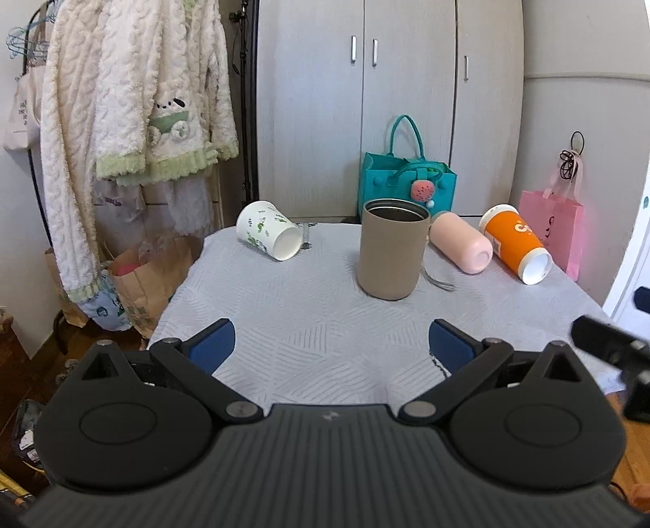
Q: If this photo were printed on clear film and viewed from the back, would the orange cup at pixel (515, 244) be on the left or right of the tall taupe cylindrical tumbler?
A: left
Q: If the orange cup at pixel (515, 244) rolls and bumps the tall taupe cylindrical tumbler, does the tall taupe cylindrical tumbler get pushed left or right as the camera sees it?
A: left
